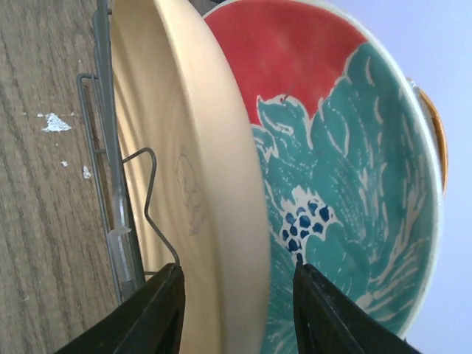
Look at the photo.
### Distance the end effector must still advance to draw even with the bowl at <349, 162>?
About 5.0 centimeters.

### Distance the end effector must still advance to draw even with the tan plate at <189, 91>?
About 1.4 centimeters.

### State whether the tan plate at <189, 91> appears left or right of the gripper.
Left.

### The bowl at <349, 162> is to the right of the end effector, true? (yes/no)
Yes.

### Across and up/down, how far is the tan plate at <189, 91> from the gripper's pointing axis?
1.5 centimeters left and 5.8 centimeters up.

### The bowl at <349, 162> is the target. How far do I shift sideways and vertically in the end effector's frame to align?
5.0 centimeters right and 2.2 centimeters up.

